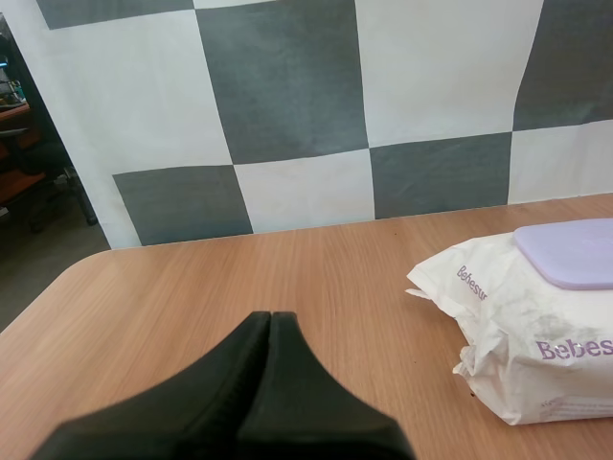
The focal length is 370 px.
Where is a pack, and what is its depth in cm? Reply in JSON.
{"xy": [521, 326], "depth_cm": 20.0}
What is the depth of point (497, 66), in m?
0.351
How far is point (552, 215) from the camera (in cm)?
39.6
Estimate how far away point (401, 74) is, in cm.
36.9
